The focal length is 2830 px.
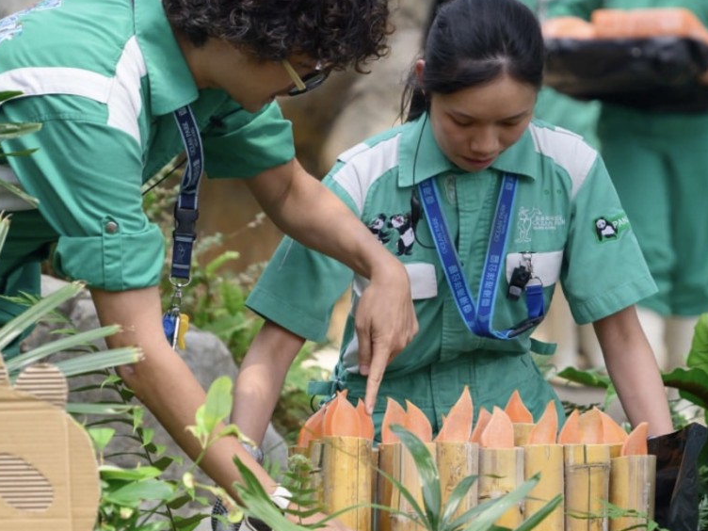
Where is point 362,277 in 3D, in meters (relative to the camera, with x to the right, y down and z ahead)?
(0.02, 0.02, 5.86)

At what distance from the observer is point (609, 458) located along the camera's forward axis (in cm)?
485

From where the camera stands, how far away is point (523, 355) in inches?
251

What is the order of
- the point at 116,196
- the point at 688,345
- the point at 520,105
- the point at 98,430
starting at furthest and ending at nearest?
the point at 688,345
the point at 520,105
the point at 116,196
the point at 98,430

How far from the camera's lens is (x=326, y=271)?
6047 mm

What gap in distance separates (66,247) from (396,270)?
981mm

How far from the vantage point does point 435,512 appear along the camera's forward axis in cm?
392

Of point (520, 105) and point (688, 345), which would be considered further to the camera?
point (688, 345)

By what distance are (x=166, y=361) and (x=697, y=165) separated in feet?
27.0

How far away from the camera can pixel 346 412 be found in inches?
193

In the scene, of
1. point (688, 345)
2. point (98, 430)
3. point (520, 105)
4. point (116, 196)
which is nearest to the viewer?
point (98, 430)

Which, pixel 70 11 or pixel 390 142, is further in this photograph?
pixel 390 142

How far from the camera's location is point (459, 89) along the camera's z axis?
5.87 meters

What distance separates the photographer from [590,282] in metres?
6.06

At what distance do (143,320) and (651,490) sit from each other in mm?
985

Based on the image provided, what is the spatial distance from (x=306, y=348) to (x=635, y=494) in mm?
6054

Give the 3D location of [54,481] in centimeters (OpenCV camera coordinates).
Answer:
(-38, 27, 355)

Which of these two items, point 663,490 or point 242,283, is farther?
point 242,283

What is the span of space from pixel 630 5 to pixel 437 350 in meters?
6.32

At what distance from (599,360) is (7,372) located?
1133 cm

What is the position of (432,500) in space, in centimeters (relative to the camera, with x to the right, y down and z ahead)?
(11, 32, 391)

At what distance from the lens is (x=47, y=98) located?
4.67 m

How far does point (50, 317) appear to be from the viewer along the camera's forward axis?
4688 millimetres
